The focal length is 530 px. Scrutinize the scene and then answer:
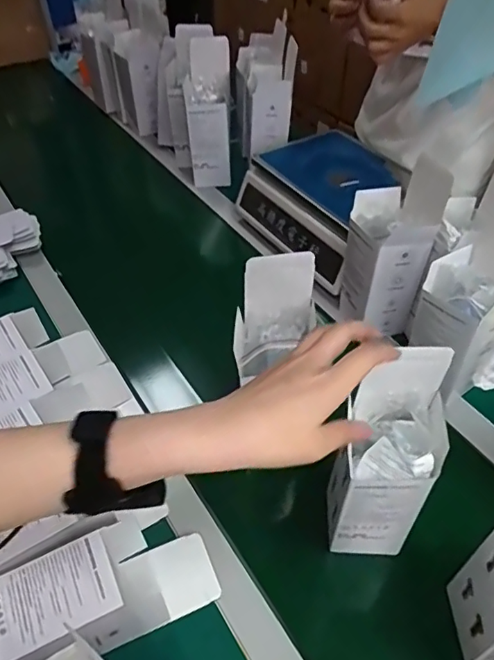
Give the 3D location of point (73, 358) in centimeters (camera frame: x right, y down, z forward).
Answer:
(-23.7, 3.9, 72.0)

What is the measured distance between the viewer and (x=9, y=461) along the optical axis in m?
0.30

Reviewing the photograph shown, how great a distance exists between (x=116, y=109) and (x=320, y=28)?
0.72 meters

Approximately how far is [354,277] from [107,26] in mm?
783

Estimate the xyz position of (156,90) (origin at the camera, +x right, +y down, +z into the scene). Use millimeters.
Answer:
(-184, -485, 1072)

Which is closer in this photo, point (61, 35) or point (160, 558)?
point (160, 558)

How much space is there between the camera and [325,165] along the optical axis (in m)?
0.85

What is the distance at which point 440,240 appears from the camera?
64.0 centimetres

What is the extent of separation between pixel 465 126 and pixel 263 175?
345 mm

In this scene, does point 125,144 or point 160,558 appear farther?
point 125,144

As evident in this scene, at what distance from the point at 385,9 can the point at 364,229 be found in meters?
0.31

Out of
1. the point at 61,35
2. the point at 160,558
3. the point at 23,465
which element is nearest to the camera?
the point at 23,465

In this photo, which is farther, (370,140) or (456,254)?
(370,140)

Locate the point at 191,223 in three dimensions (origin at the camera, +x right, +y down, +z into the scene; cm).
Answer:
(-13.7, -26.1, 129.5)

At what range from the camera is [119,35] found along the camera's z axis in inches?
42.05

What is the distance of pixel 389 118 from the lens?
945mm

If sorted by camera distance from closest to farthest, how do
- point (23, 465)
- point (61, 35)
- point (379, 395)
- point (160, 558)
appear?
1. point (23, 465)
2. point (379, 395)
3. point (160, 558)
4. point (61, 35)

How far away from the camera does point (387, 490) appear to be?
0.45 m

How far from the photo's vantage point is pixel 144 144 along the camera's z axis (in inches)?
46.80

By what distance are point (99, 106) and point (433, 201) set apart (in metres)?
0.97

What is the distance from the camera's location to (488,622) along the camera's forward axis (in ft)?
1.40

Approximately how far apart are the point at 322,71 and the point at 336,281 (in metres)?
1.13

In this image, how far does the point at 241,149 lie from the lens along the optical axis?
3.578ft
